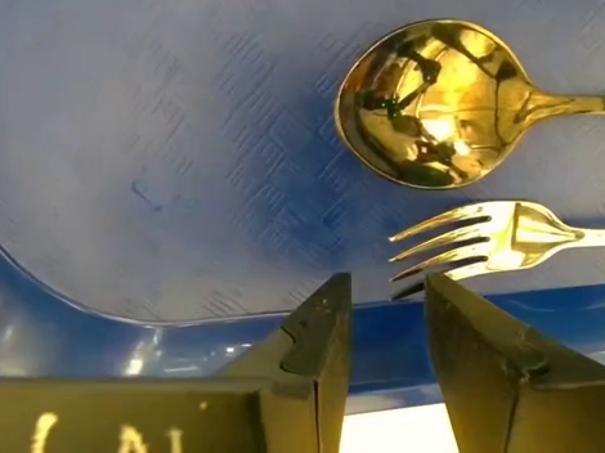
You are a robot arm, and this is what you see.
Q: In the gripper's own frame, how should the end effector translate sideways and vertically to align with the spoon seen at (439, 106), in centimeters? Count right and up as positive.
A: 1.1, 4.8
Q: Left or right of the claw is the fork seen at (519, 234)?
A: right
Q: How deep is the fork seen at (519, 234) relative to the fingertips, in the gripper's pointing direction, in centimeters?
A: 1.3
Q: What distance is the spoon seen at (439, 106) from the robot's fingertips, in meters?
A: 0.050
